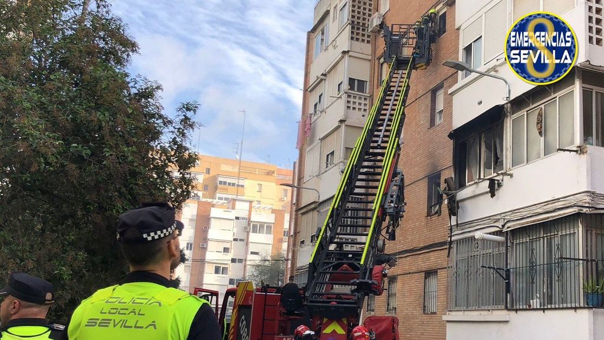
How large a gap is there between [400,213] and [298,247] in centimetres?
1392

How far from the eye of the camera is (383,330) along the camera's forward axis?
36.5 feet

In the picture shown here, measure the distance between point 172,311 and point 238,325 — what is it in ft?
35.2

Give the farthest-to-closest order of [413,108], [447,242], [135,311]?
[413,108]
[447,242]
[135,311]

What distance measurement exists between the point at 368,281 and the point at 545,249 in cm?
343

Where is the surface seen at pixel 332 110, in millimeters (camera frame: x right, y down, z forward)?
(1146, -2216, 24906)

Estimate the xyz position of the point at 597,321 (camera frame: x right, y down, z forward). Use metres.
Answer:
(4.69, 2.40, 10.69)

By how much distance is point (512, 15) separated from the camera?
552 inches

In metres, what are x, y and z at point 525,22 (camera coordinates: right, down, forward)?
(4.38, -2.88, 13.16)

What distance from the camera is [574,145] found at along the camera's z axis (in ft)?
37.8

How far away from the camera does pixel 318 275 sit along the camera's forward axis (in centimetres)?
1223

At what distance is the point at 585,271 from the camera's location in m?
11.0

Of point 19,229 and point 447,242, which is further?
point 447,242

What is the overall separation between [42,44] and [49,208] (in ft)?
10.3

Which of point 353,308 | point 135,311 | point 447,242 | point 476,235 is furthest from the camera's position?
point 447,242

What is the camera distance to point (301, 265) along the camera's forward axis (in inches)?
1040

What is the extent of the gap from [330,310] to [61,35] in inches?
292

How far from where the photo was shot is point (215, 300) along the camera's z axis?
14.5m

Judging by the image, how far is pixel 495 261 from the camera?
533 inches

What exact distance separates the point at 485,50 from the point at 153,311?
13.7m

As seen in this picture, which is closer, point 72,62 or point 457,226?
point 72,62

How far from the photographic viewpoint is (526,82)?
13016mm

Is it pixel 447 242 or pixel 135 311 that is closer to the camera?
pixel 135 311
